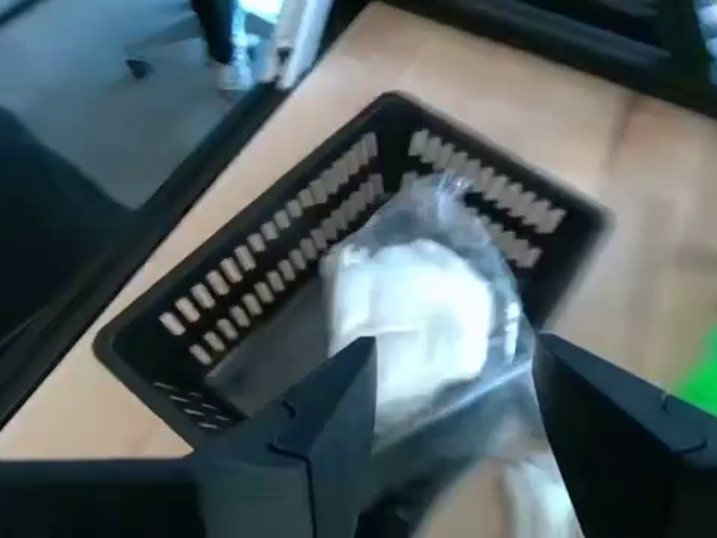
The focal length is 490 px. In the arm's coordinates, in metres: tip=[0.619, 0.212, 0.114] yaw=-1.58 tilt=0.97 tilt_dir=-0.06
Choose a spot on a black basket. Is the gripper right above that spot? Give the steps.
Black basket: pixel (223, 293)
Where the gripper would land: (438, 421)
Offset right in the picture: about -0.076 m
Offset up in the picture: about 0.044 m
Picture right, in the arm's axes = (cos(yaw), sin(yaw)) = (cos(-1.58), sin(-1.58)) = (-0.009, -1.000)
Picture up, in the arm's axes = (-sin(yaw), cos(yaw)) = (1.000, -0.009)
Move = offset right * picture right + offset up * picture up = -0.076 * (-0.009, -1.000) + 0.044 * (1.000, -0.009) = (0.045, 0.076) m
Goal = tip + move = (0.619, 0.212) + (0.045, 0.076) = (0.664, 0.288) m
Distance to move = sqrt(0.045^2 + 0.076^2) = 0.088 m
Lined up (within 0.02 m)? 0.088 >= 0.02, so no
